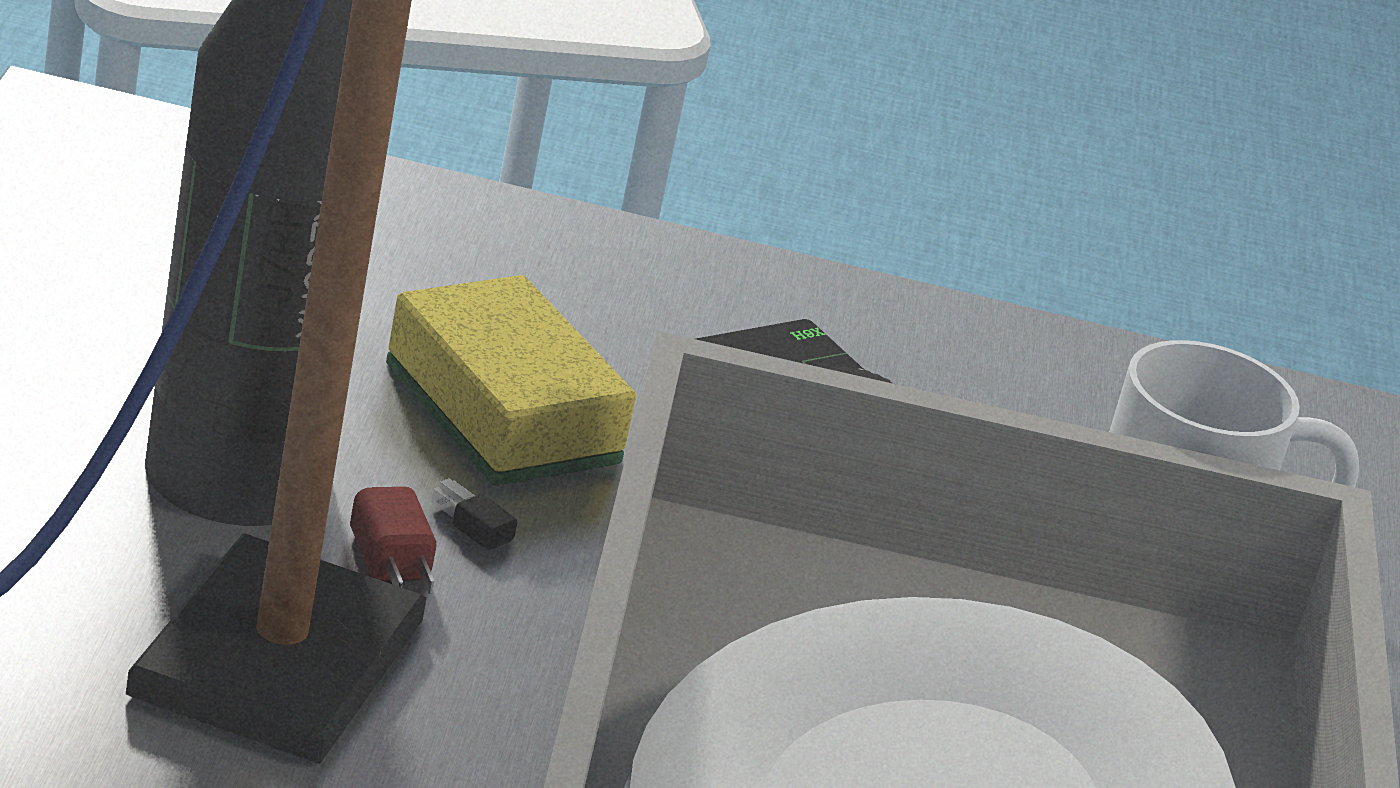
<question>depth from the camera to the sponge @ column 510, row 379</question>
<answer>1.47 m.</answer>
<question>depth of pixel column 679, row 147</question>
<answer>3.32 m.</answer>
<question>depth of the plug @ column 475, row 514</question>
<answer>1.42 m.</answer>
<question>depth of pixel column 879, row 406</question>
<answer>1.44 m.</answer>
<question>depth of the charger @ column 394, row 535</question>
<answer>1.38 m.</answer>
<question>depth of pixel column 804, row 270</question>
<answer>1.67 m.</answer>
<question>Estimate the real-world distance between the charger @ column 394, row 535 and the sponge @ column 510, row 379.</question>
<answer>0.11 m.</answer>
